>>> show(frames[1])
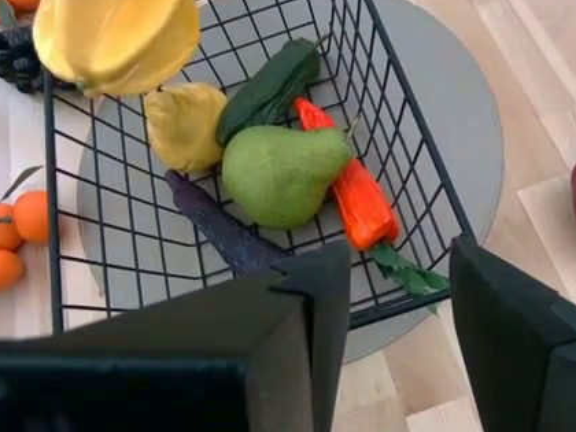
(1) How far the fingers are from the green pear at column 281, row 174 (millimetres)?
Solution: 198 millimetres.
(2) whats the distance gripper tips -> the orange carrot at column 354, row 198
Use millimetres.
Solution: 213 millimetres.
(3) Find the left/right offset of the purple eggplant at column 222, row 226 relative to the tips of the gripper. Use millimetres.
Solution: Left: 106 millimetres.
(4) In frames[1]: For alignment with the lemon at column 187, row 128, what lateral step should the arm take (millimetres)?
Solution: Left: 133 millimetres.
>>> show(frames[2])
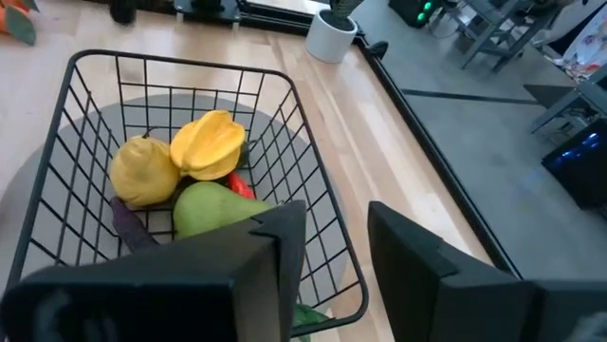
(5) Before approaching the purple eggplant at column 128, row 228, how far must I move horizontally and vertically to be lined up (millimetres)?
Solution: Left: 181 millimetres, down: 102 millimetres.
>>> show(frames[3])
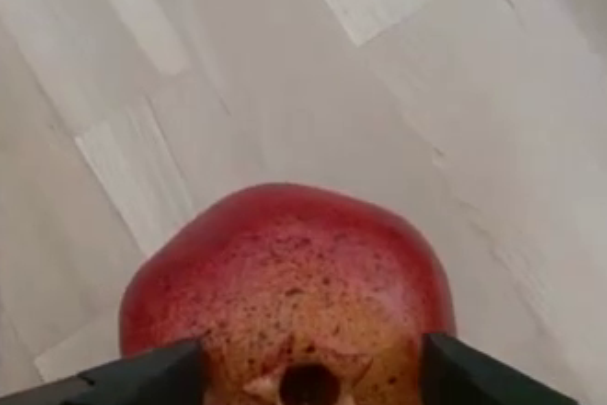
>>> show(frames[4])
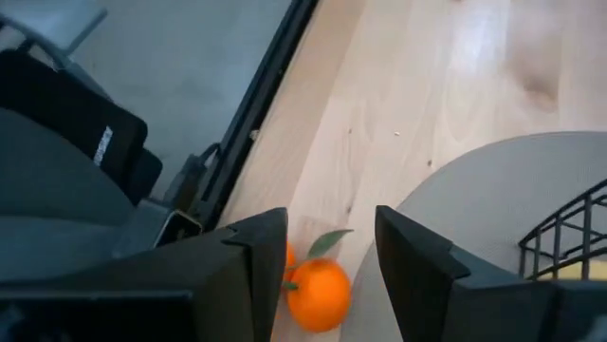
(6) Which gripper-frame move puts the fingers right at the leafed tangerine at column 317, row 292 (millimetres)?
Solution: Left: 2 millimetres, down: 74 millimetres, forward: 45 millimetres.
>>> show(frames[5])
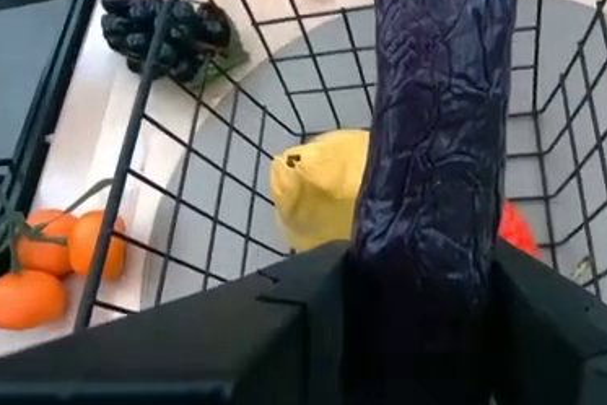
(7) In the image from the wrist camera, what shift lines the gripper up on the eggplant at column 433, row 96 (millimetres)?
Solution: Right: 1 millimetre, up: 37 millimetres.
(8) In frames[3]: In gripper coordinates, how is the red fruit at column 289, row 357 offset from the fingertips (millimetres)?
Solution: Left: 5 millimetres, up: 5 millimetres, back: 8 millimetres.
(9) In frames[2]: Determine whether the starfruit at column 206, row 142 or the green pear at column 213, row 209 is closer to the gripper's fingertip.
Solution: The green pear.
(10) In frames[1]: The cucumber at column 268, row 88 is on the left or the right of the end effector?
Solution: Left.
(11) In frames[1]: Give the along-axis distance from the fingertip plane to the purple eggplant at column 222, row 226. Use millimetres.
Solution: 208 millimetres.
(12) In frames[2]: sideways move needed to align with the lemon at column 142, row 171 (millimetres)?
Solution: Left: 169 millimetres.
